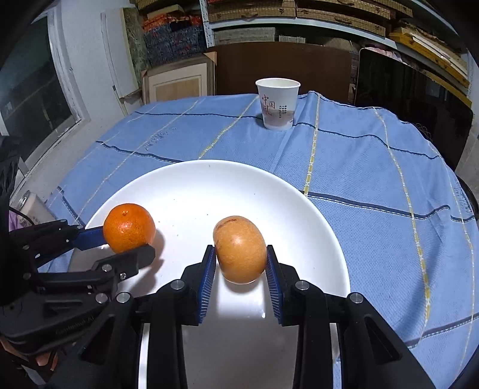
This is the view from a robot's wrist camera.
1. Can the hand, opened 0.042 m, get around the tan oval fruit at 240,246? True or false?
True.
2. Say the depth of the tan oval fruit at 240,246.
0.101 m.
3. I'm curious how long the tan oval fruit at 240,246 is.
0.042 m.
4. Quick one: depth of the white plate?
0.107 m.
